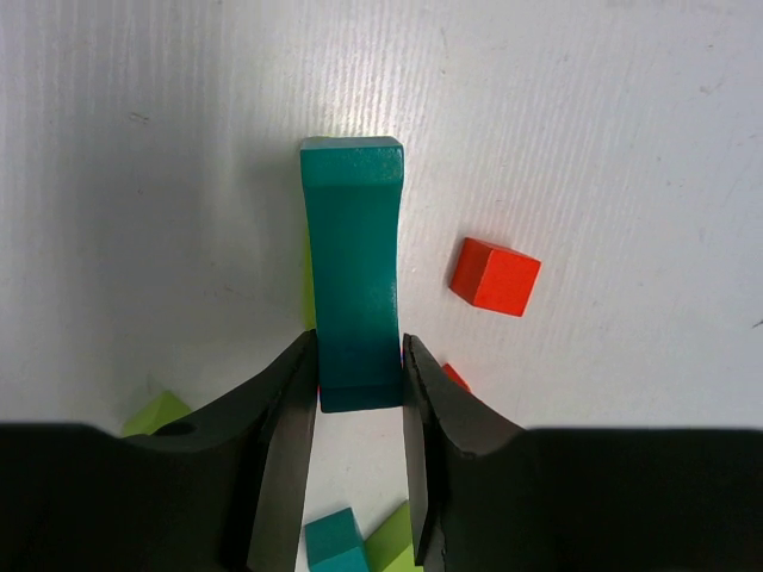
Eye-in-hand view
Q: Pushing the lime-green block at x=165, y=410 leftward: does that bring it nearer the image centre?
A: No
Q: To correct an aim that landed on the lime-green block at x=165, y=410 when the teal block at x=351, y=175 was the target, which way in the image should it move, right or left?
A: Right
Q: Moving at the same steady speed straight from the camera, which could the gripper reach first, the teal block at x=351, y=175 or the red cube at x=494, y=277?
A: The teal block
Q: If this picture were rotated 180 degrees, would the teal block at x=351, y=175 end up to the left or right of the red cube at x=494, y=277?
A: Right
